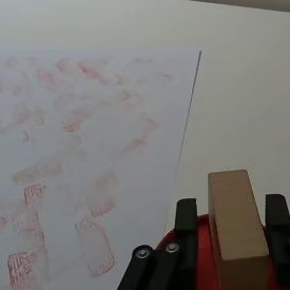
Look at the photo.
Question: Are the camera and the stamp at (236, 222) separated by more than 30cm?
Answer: No.

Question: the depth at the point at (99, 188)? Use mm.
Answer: 241mm.

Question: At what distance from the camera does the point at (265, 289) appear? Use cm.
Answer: 14.6cm.

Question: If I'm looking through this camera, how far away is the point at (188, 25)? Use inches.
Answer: 14.5in.

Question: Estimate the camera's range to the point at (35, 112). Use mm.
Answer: 297mm.

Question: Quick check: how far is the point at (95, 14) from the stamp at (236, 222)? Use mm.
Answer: 303mm.

